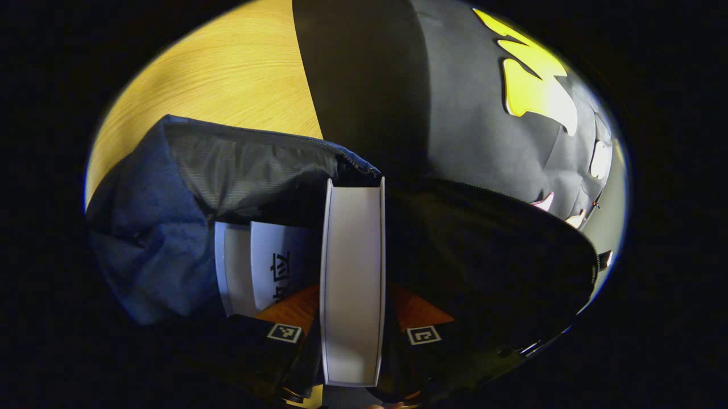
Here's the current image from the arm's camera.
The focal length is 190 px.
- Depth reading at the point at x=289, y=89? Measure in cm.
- Roughly 14.7 cm from the viewpoint.
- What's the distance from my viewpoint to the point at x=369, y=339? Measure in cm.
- 7.8 cm from the camera.
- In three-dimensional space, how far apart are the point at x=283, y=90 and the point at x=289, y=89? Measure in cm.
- Approximately 1.4 cm.
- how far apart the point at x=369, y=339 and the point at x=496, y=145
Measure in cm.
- Estimated: 36.3 cm.
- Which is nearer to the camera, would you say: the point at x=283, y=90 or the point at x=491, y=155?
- The point at x=283, y=90, I think.
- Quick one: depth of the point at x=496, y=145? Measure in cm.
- Maybe 24.3 cm.
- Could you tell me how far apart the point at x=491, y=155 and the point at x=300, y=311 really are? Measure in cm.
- Approximately 36.9 cm.
